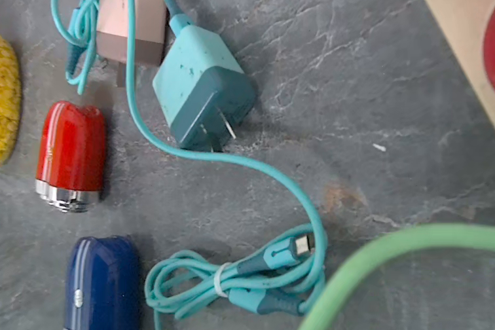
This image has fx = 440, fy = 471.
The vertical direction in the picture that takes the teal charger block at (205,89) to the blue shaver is down.
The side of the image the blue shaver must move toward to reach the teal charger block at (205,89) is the right.
